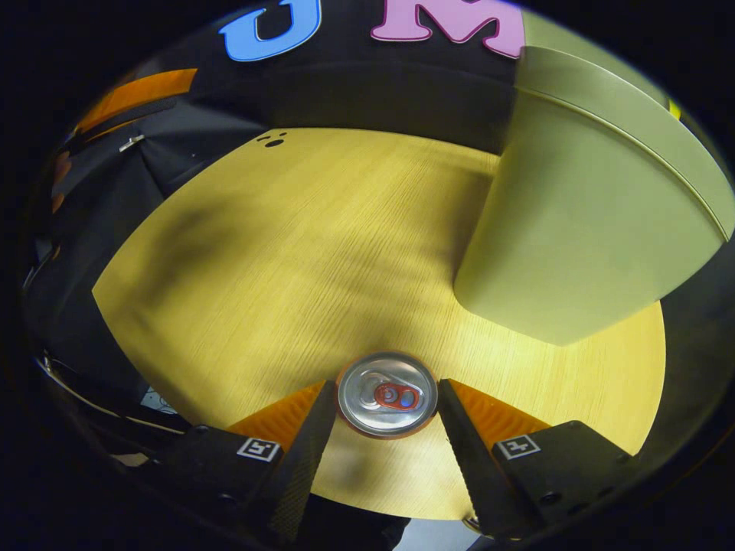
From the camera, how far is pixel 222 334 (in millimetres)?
236

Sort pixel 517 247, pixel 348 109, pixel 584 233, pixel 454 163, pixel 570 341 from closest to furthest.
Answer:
pixel 584 233, pixel 517 247, pixel 570 341, pixel 454 163, pixel 348 109

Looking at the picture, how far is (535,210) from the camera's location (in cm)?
11.5

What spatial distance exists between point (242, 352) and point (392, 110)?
60.7cm

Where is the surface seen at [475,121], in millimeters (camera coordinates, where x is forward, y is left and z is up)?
(399, -224, 386)

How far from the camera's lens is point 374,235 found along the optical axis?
0.31m

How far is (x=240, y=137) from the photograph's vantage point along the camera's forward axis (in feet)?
2.04

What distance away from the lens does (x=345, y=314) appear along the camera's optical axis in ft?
0.81

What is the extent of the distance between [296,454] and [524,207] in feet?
0.59

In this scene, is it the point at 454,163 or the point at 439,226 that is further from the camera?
the point at 454,163

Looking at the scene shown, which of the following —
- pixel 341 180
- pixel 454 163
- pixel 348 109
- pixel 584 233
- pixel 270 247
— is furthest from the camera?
pixel 348 109

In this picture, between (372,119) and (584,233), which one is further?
(372,119)

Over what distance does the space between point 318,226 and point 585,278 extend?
0.31 metres

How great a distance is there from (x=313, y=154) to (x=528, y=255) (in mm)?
489

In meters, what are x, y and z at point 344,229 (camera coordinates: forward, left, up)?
(0.320, 0.030, 0.069)

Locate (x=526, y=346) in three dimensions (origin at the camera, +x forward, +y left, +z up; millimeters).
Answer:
(210, -165, -83)

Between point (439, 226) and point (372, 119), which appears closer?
point (439, 226)

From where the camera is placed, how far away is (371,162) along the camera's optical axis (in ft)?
1.42

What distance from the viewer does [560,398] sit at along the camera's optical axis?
16.7 cm

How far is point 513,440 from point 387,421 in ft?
0.24

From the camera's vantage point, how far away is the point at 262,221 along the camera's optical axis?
0.34 meters

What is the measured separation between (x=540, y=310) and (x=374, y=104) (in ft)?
1.92
